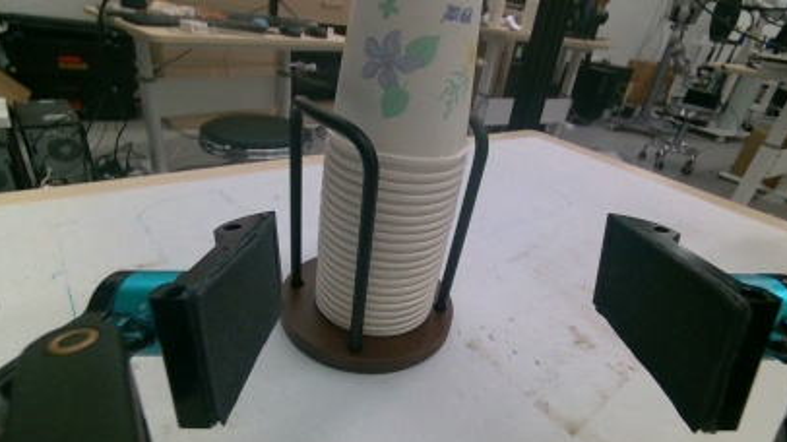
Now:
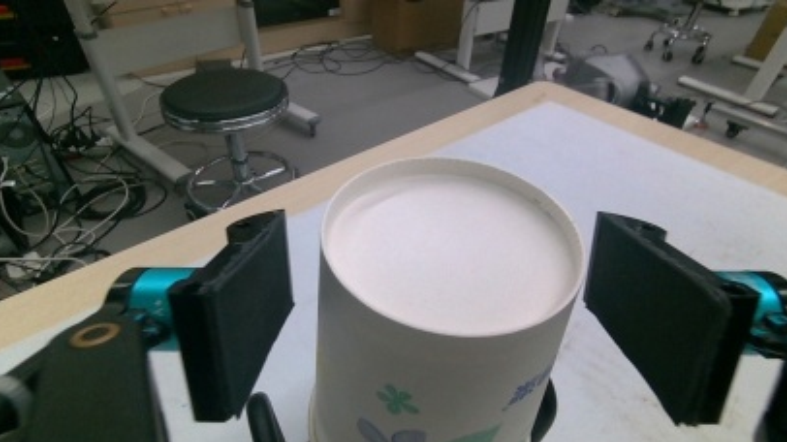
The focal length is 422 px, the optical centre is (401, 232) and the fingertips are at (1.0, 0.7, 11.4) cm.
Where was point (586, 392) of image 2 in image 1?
[535, 277]
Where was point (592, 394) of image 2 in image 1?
[540, 279]
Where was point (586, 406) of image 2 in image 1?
[534, 285]
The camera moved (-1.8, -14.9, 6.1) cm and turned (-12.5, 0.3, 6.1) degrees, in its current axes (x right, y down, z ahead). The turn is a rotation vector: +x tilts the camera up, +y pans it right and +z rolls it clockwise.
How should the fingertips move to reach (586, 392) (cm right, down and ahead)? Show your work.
Match in image 1: (535, 277)
Lens distortion: small
With the camera's turn undone = (535, 277) rotated by (12.5, -0.3, -6.1) degrees = (532, 170)
Shift in y = 170 - 392 = -222 px
Pixels from centre = 170 - 232 = -62 px
Depth = (focal length * move down - pixels from centre * move ahead) / shift = (422 * (-14.9) - (-62) * 6.1) / (-222) = (-6287.8 - (-378.2)) / (-222) = -5909.6 / (-222) = 26.6 cm
Right of the camera = (x - centre x) * depth / focal length = (586 - 401) * 26.6 / 422 = 11.7 cm
Down from the camera = (y - centre y) * depth / focal length = (392 - 232) * 26.6 / 422 = 10.1 cm
Offset = (right, down, depth) - fingertips = (11.7, 10.1, 26.6) - (1.0, 0.7, 11.4) = (10.7, 9.4, 15.2) cm
Between the fingers? no
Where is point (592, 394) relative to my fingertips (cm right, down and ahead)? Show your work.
Match in image 1: (540, 279)
Lens distortion: small
With the camera's turn undone = (540, 279) rotated by (12.5, -0.3, -6.1) degrees = (537, 172)
Shift in y = 172 - 394 = -222 px
Pixels from centre = 172 - 232 = -60 px
Depth = (focal length * move down - pixels from centre * move ahead) / shift = (422 * (-14.9) - (-60) * 6.1) / (-222) = (-6287.8 - (-366)) / (-222) = -5921.8 / (-222) = 26.7 cm
Right of the camera = (x - centre x) * depth / focal length = (592 - 401) * 26.7 / 422 = 12.1 cm
Down from the camera = (y - centre y) * depth / focal length = (394 - 232) * 26.7 / 422 = 10.2 cm
Offset = (right, down, depth) - fingertips = (12.1, 10.2, 26.7) - (1.0, 0.7, 11.4) = (11.1, 9.5, 15.3) cm
Between the fingers? no
